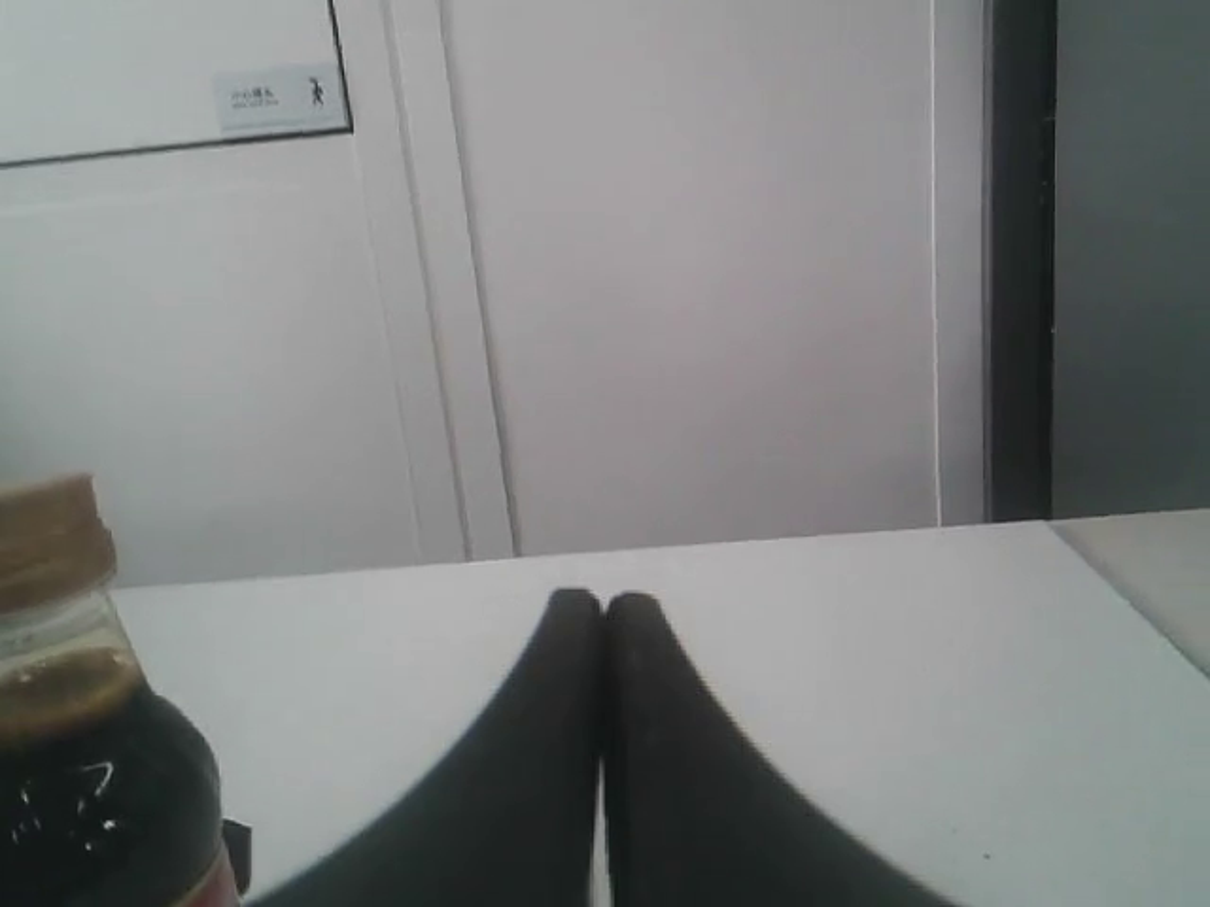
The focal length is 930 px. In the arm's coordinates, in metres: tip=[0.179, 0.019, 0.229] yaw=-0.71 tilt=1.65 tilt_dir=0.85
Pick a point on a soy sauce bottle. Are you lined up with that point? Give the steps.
Soy sauce bottle: pixel (86, 775)
Spot straight below the gripper: below the picture
Offset right in the picture ≈ -0.136 m
Offset up in the picture ≈ 0.093 m
Picture right, in the arm's axes = (cos(yaw), sin(yaw)) = (cos(-0.71), sin(-0.71)) = (0.758, -0.652)
Picture up, in the arm's axes = (-sin(yaw), cos(yaw)) = (0.652, 0.758)
Move = offset right × picture right + offset up × picture up = -0.136 × (0.758, -0.652) + 0.093 × (0.652, 0.758) = (-0.042, 0.159) m
New position = tip + move = (0.179, 0.019) + (-0.042, 0.159) = (0.137, 0.178) m
Distance to move = √((-0.042)² + 0.159²) = 0.164 m
Lined up (within 0.02 m)? 0.164 ≥ 0.02, so no
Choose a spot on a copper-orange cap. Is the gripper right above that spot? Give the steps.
Copper-orange cap: pixel (48, 539)
Spot straight below the gripper: below the picture
Offset right in the picture ≈ -0.133 m
Offset up in the picture ≈ 0.103 m
Picture right, in the arm's axes = (cos(yaw), sin(yaw)) = (cos(-0.71), sin(-0.71)) = (0.758, -0.652)
Picture up, in the arm's axes = (-sin(yaw), cos(yaw)) = (0.652, 0.758)
Move = offset right × picture right + offset up × picture up = -0.133 × (0.758, -0.652) + 0.103 × (0.652, 0.758) = (-0.034, 0.165) m
New position = tip + move = (0.179, 0.019) + (-0.034, 0.165) = (0.145, 0.184) m
Distance to move = √((-0.034)² + 0.165²) = 0.168 m
Lined up (within 0.02 m)? 0.168 ≥ 0.02, so no
